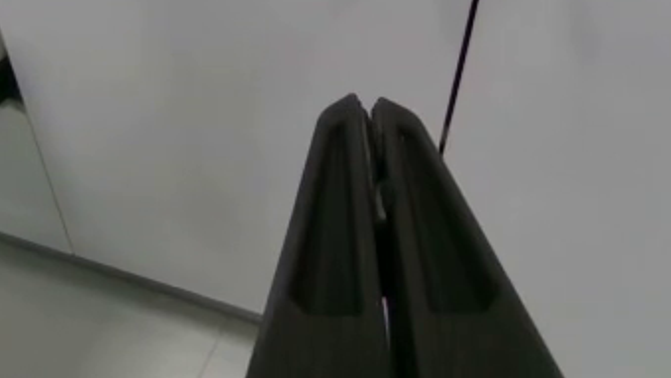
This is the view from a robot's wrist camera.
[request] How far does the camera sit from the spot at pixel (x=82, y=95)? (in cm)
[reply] 57.4
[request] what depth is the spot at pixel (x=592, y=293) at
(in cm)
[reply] 56.2
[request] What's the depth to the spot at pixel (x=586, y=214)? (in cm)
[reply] 50.0
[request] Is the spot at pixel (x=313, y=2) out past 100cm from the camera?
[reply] no
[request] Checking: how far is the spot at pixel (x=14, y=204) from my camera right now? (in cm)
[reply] 74.1
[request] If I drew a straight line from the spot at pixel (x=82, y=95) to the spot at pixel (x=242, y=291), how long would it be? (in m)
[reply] 0.277
